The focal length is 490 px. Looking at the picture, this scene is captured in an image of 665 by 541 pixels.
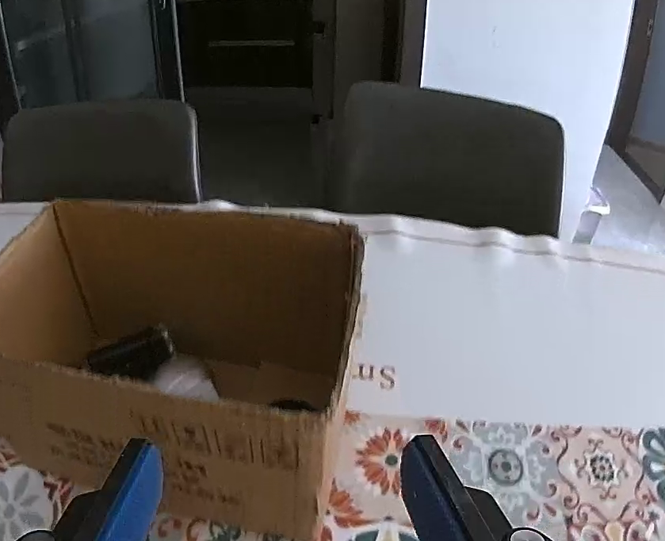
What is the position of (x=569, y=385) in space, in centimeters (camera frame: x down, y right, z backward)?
(10.1, 22.3, -40.7)

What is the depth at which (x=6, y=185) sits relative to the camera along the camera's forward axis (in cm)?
67.9

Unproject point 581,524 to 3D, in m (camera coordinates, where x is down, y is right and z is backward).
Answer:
(0.182, 0.193, -0.296)

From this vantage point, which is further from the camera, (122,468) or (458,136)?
(458,136)

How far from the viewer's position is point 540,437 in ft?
1.186

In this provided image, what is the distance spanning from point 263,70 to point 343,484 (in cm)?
325.3

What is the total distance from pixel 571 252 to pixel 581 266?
2.9 centimetres

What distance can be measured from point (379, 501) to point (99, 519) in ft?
0.908

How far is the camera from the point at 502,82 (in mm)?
1266

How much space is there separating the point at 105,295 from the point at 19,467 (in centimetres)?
16.0

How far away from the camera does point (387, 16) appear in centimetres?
136.0

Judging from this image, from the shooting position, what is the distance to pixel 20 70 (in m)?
1.401

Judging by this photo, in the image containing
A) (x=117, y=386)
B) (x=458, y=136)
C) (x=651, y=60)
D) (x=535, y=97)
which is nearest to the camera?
(x=117, y=386)

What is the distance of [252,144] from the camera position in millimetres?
2524

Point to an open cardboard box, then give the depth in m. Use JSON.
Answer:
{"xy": [177, 434], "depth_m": 0.213}

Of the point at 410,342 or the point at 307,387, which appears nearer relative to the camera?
the point at 307,387

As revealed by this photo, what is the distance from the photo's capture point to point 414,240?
576 mm

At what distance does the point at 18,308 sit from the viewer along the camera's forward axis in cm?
29.0
